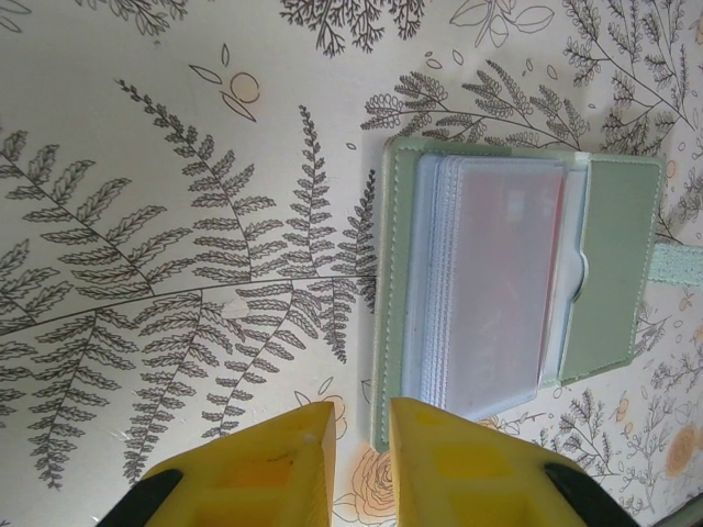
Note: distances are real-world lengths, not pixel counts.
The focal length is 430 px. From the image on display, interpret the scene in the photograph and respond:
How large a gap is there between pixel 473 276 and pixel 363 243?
0.129ft

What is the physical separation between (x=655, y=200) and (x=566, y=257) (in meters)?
0.065

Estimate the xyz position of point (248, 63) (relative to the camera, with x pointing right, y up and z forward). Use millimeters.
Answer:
(-27, 51, 107)

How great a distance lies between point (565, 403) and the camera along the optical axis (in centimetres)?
21.2

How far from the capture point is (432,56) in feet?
0.438

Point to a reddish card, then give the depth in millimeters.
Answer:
(511, 275), 152 millimeters

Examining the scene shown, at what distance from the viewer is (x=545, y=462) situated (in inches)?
2.52

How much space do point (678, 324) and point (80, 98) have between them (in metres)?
0.314

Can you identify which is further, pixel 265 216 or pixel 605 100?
pixel 605 100

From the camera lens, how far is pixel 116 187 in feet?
0.321

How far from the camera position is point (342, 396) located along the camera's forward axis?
5.58 inches

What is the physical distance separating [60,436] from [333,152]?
0.100 m

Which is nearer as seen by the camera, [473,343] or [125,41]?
[125,41]

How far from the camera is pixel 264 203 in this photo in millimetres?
116

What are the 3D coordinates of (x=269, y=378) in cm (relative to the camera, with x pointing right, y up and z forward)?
(-2.5, -3.4, 12.7)

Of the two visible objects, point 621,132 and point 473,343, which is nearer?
point 473,343

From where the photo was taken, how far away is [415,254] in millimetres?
133

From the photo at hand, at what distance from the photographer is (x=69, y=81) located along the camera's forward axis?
9.0cm
